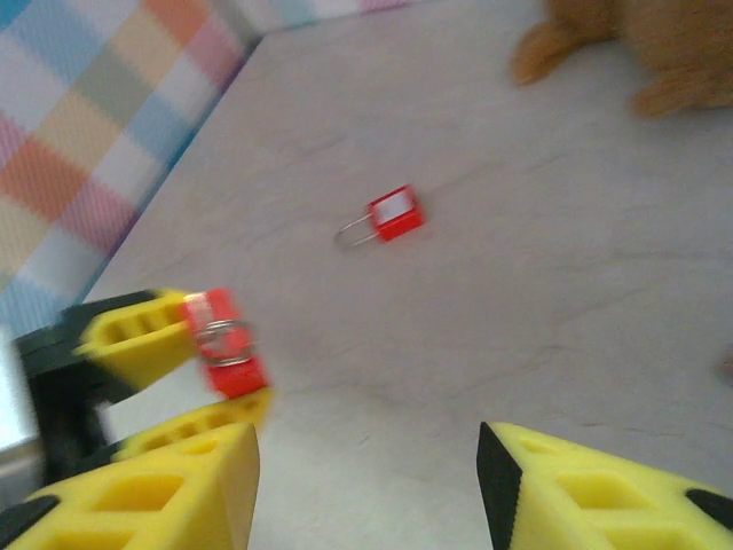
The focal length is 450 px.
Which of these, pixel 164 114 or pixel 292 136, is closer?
pixel 292 136

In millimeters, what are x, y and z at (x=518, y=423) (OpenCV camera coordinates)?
(105, 98, 299)

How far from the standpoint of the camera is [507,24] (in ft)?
1.645

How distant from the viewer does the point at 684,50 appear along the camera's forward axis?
299mm

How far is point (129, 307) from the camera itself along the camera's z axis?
0.191 m

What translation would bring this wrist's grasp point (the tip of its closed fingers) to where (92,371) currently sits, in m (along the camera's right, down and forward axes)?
(-0.112, 0.004, 0.090)

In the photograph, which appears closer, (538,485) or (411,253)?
(538,485)

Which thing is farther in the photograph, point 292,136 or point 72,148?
point 72,148

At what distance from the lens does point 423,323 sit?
0.369 m

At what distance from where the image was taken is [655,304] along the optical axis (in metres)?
0.295

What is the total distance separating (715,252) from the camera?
293mm

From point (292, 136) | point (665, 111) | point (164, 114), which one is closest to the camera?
point (665, 111)

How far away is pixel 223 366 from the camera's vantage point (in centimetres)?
17.0

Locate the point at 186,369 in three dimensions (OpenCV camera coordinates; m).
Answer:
(-0.185, 0.098, 0.474)

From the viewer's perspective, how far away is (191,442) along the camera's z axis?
3.19 inches

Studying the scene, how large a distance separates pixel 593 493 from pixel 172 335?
0.168 meters

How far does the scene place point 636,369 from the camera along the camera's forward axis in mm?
282

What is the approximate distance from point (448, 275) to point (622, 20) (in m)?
0.251

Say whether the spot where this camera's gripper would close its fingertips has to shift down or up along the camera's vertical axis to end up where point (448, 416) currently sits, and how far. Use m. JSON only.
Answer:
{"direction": "down", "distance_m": 0.065}

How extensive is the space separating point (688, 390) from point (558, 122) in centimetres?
25.0

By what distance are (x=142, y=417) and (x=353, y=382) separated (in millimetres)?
251

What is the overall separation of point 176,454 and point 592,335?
0.973ft

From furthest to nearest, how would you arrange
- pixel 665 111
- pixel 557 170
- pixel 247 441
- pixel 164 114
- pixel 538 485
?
1. pixel 164 114
2. pixel 557 170
3. pixel 665 111
4. pixel 247 441
5. pixel 538 485

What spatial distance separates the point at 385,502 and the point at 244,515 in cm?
25.9

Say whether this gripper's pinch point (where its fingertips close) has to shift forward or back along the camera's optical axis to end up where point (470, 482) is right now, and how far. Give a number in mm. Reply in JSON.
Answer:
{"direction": "forward", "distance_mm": 203}

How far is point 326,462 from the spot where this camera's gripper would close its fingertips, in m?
0.280

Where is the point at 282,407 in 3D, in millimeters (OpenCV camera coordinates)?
(-69, 114, 394)
